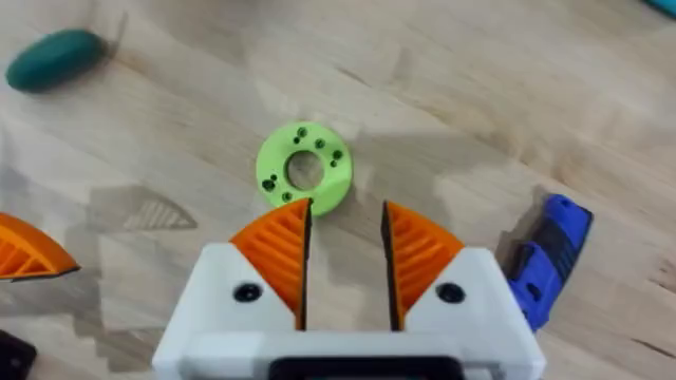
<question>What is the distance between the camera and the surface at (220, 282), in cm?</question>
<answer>Close to 13.8 cm.</answer>
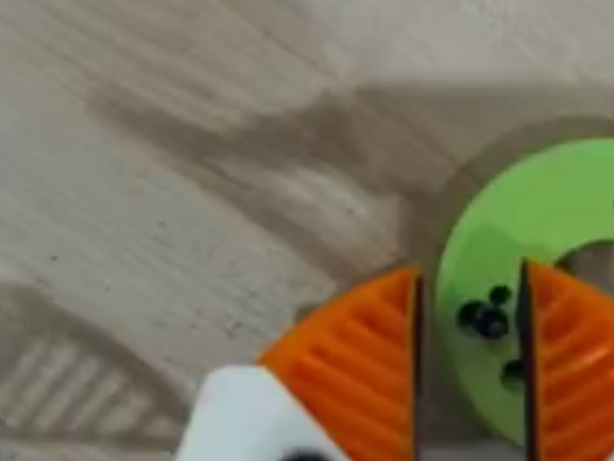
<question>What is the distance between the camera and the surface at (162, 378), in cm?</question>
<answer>Close to 22.8 cm.</answer>
